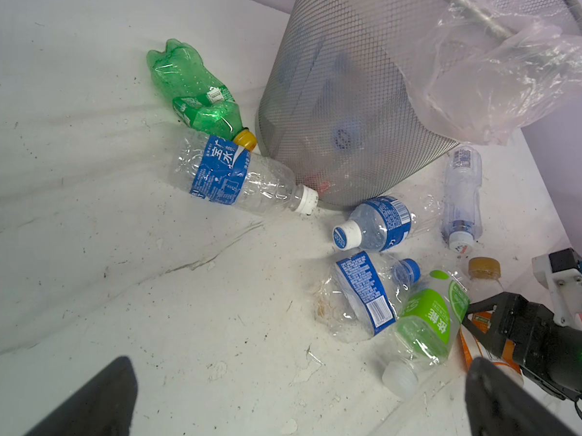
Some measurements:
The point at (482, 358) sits 0.094 m from the camera.
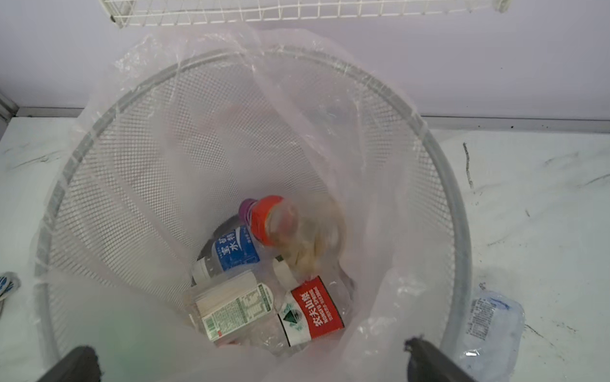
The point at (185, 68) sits 0.246 m from the camera.
